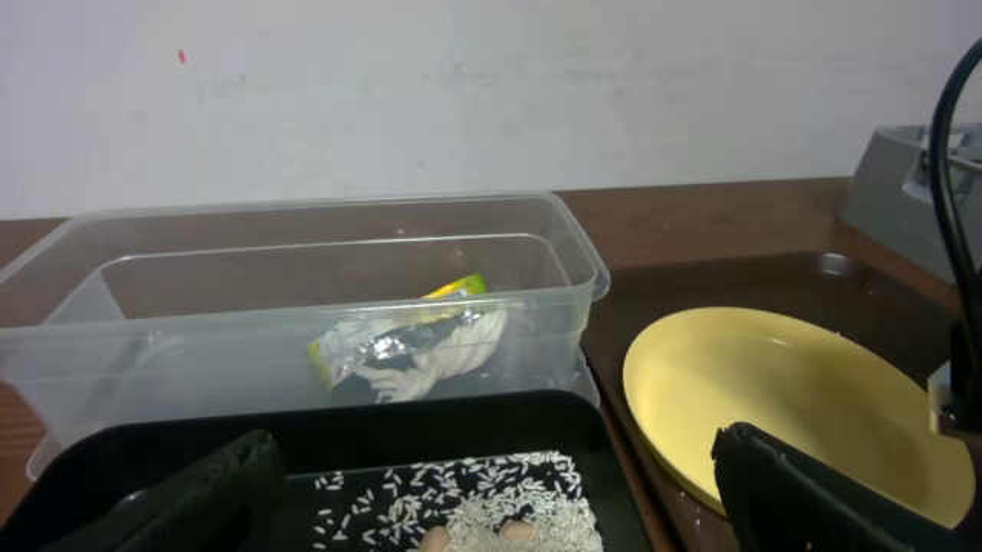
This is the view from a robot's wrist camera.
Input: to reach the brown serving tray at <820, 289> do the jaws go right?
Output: Yes
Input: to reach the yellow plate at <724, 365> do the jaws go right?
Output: Yes
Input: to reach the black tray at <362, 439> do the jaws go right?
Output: No
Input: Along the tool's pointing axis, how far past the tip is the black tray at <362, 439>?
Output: 12.8 cm
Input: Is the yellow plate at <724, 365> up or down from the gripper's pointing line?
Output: Down
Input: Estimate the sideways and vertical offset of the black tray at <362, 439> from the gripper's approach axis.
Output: 7.0 cm to the left; 12.1 cm down
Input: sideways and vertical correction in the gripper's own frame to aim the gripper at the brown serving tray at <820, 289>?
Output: 28.4 cm to the right; 12.8 cm down
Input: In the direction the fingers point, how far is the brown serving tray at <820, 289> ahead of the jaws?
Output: 31.4 cm
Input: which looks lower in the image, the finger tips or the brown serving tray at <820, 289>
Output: The finger tips
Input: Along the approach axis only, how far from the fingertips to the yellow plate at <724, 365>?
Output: 21.4 cm
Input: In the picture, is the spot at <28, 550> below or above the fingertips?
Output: Below
